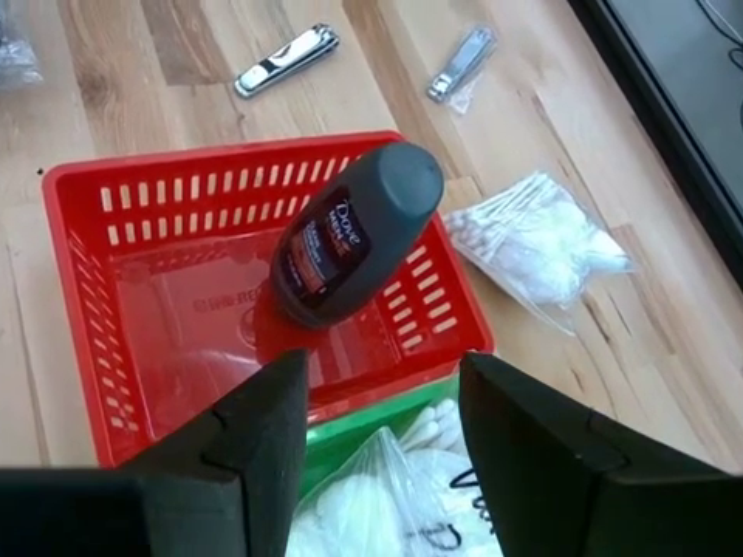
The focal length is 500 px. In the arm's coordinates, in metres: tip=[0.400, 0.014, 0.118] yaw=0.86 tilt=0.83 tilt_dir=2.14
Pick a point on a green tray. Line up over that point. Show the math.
Green tray: pixel (333, 440)
Where the gripper would land: (271, 439)
Error right in the image: about 0.012 m
Error up in the image: about -0.007 m
Image right, in the arm's axes = (cos(yaw), sin(yaw)) = (cos(0.86), sin(0.86)) = (0.652, 0.758)
Image up, in the arm's axes = (-sin(yaw), cos(yaw)) = (-0.758, 0.652)
Move = error right * image right + error up * image up = 0.012 * (0.652, 0.758) + (-0.007) * (-0.758, 0.652) = (0.013, 0.005) m
Goal = tip + move = (0.400, 0.014) + (0.013, 0.005) = (0.413, 0.019) m
Length of the move = sqrt(0.013^2 + 0.005^2) = 0.014 m
Lined up before the move (within 0.02 m)? 0.014 < 0.02, so yes
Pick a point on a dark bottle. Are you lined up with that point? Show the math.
Dark bottle: pixel (355, 231)
Where the gripper would land: (271, 439)
Error right in the image: about 0.008 m
Error up in the image: about 0.057 m
Image right, in the arm's axes = (cos(yaw), sin(yaw)) = (cos(0.86), sin(0.86)) = (0.652, 0.758)
Image up, in the arm's axes = (-sin(yaw), cos(yaw)) = (-0.758, 0.652)
Move = error right * image right + error up * image up = 0.008 * (0.652, 0.758) + 0.057 * (-0.758, 0.652) = (-0.038, 0.043) m
Goal = tip + move = (0.400, 0.014) + (-0.038, 0.043) = (0.362, 0.057) m
Length of the move = sqrt((-0.038)^2 + 0.043^2) = 0.057 m
Lined up (within 0.02 m)? 0.057 >= 0.02, so no
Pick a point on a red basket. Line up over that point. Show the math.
Red basket: pixel (169, 222)
Where the gripper would land: (271, 439)
Error right in the image: about -0.055 m
Error up in the image: about 0.088 m
Image right, in the arm's axes = (cos(yaw), sin(yaw)) = (cos(0.86), sin(0.86)) = (0.652, 0.758)
Image up, in the arm's axes = (-sin(yaw), cos(yaw)) = (-0.758, 0.652)
Move = error right * image right + error up * image up = -0.055 * (0.652, 0.758) + 0.088 * (-0.758, 0.652) = (-0.103, 0.016) m
Goal = tip + move = (0.400, 0.014) + (-0.103, 0.016) = (0.297, 0.030) m
Length of the move = sqrt((-0.103)^2 + 0.016^2) = 0.104 m
Lined up before the move (within 0.02 m)? 0.104 >= 0.02, so no
